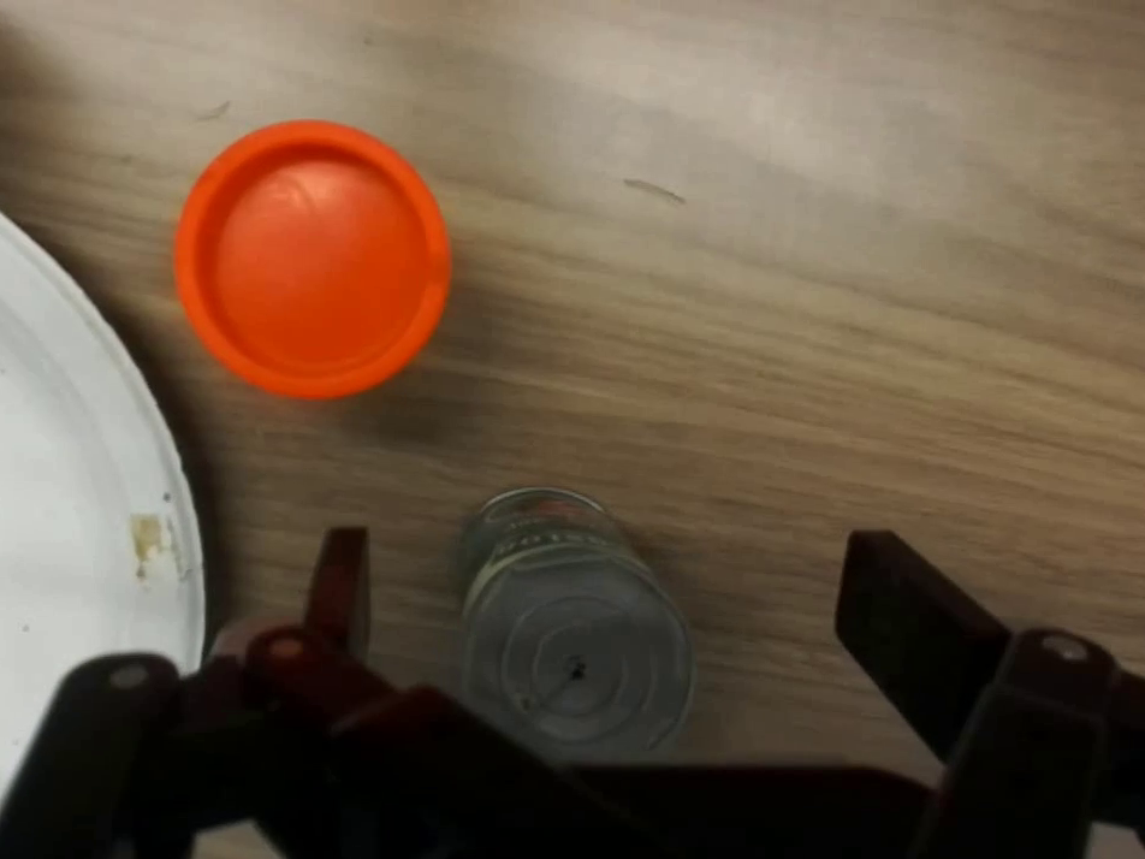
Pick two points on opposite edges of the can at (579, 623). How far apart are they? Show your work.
Actual size ≈ 4.1 cm
Edges: (462, 629), (683, 618)
Apparent size = √((683 − 462)² + (629 − 618)²) = 221 px
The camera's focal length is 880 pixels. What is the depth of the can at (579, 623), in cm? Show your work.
Depth = focal length × actual size ÷ apparent size = 880 × 4.1 ÷ 221 = 16.3 cm
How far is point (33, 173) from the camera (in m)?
0.21
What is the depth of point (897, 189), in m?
0.21
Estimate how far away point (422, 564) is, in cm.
22.7
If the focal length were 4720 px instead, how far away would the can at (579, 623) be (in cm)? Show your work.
Depth = focal length × actual size ÷ apparent size = 4720 × 4.1 ÷ 221 = 87.6 cm
